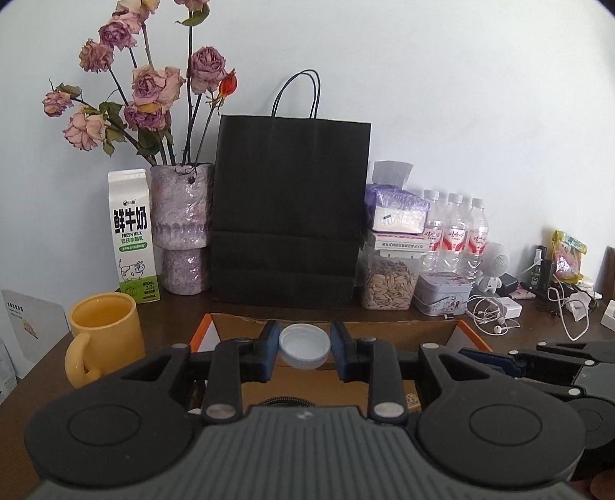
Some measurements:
<question>Depth of pixel (x=156, y=171) from the viewer?</question>
<answer>Roughly 42.4 cm.</answer>
<question>Guess how far pixel (x=286, y=300) is from the lens.</question>
<answer>Roughly 50.5 cm.</answer>
<question>Report the depth value at pixel (x=454, y=41).</question>
<answer>Roughly 45.3 cm.</answer>
<question>Distance of pixel (x=286, y=300) relative to pixel (x=454, y=41)?</question>
<answer>Roughly 68.9 cm.</answer>
<question>Compute the depth of pixel (x=86, y=171) in camera coordinates.</question>
<answer>Roughly 52.3 cm.</answer>
